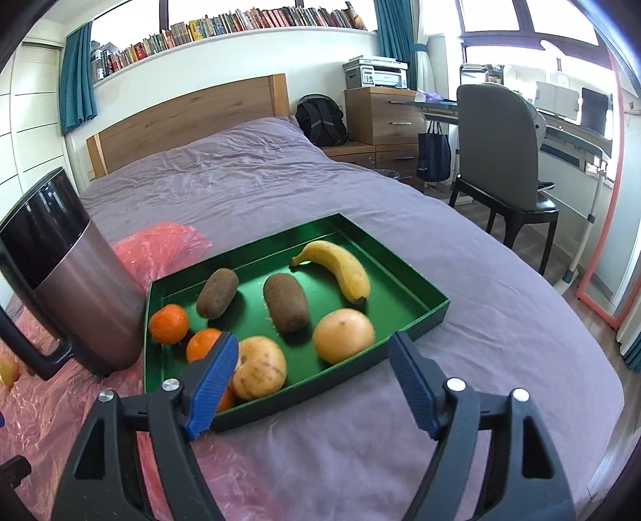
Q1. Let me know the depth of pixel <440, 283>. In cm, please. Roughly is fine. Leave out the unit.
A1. 26

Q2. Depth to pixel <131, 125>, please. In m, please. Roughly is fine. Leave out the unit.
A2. 1.15

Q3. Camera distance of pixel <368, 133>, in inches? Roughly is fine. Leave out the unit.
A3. 58

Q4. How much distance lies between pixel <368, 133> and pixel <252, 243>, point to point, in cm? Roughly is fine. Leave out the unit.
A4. 151

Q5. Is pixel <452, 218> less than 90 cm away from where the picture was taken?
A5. yes

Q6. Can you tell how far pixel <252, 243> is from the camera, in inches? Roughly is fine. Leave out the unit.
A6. 13

